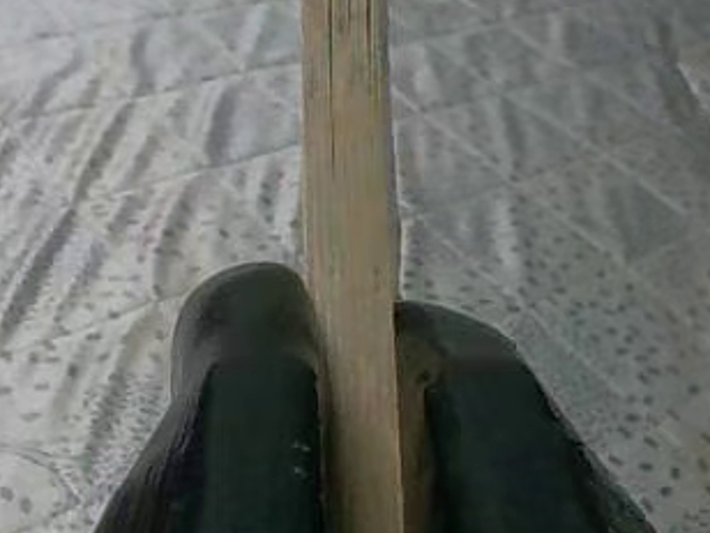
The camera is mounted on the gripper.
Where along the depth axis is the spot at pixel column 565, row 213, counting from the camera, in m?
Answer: 0.681 meters, roughly.
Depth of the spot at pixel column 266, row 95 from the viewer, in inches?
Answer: It's 28.1 inches away.
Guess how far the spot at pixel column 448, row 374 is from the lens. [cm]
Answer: The camera is 7.3 centimeters from the spot at pixel column 448, row 374.
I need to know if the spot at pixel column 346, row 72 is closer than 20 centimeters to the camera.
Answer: Yes.
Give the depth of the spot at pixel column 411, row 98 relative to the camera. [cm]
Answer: I'd say 75.6 centimeters.
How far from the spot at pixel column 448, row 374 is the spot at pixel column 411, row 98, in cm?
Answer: They're about 69.9 centimeters apart.
